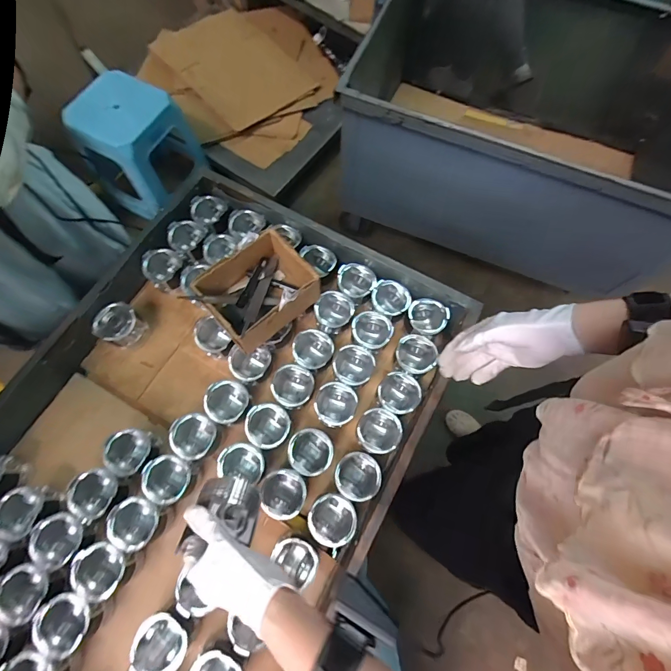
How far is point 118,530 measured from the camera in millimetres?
639

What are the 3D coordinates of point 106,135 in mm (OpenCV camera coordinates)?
(-706, -615, 1135)

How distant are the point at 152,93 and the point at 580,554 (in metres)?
1.52

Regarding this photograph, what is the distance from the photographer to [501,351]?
46.2cm

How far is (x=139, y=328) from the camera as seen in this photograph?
78.6cm

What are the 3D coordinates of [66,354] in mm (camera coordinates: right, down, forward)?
(-536, 37, 735)

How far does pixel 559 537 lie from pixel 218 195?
2.867ft

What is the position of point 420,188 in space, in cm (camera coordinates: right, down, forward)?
(26.8, -46.4, 116.3)

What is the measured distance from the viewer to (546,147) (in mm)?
1555

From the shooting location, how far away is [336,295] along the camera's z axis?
787mm

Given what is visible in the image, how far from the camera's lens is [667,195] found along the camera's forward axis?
2.866 feet

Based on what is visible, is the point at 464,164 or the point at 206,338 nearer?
the point at 206,338

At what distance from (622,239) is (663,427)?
1.09 metres

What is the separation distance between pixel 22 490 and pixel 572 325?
0.88m

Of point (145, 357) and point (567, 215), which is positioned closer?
point (145, 357)

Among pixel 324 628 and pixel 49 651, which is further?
pixel 49 651

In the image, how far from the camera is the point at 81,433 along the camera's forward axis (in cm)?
74.7

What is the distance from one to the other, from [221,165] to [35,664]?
1.47 metres

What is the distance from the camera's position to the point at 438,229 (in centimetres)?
129.4

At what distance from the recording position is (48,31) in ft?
4.12

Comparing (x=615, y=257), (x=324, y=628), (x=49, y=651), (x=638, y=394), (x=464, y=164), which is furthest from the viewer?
(x=615, y=257)

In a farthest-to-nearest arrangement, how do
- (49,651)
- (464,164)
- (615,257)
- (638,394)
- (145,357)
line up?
(615,257), (464,164), (145,357), (49,651), (638,394)

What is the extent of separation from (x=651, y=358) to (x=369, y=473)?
0.53 meters
